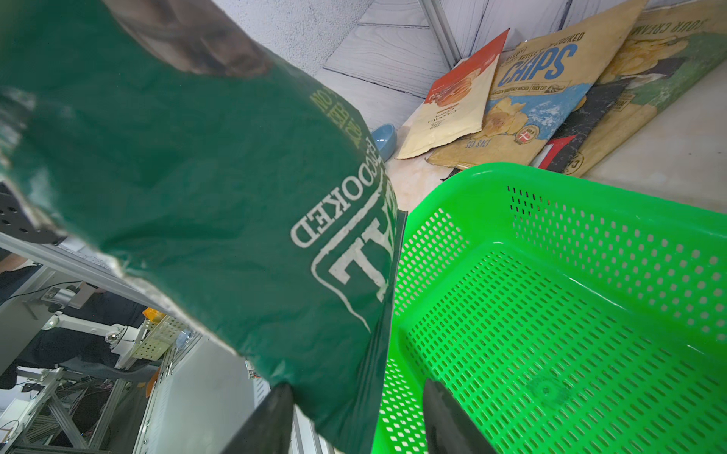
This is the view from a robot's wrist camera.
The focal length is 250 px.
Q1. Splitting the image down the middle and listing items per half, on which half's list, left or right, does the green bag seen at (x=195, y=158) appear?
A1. left

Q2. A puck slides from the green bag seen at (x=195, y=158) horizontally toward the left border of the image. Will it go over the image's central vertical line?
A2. no

